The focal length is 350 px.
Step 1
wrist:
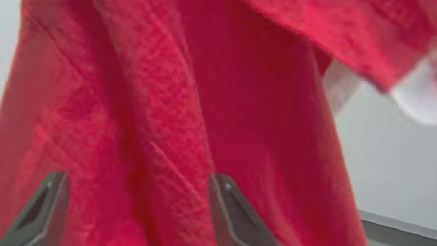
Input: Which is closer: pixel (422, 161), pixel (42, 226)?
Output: pixel (42, 226)
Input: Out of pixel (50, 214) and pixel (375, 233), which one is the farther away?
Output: pixel (375, 233)
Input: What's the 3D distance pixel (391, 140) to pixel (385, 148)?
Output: around 0.019 meters
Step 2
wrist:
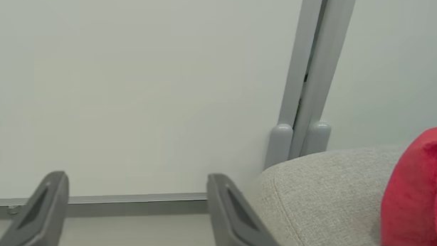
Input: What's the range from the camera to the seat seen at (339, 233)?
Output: around 0.314 meters
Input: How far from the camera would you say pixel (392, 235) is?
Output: around 0.285 meters
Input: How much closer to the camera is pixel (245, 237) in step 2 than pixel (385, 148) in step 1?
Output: 0.585 meters
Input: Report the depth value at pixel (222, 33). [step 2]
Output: around 0.592 meters
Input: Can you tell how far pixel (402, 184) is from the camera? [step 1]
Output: around 0.686 meters
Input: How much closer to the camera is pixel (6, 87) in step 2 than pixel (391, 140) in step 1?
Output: 0.116 meters
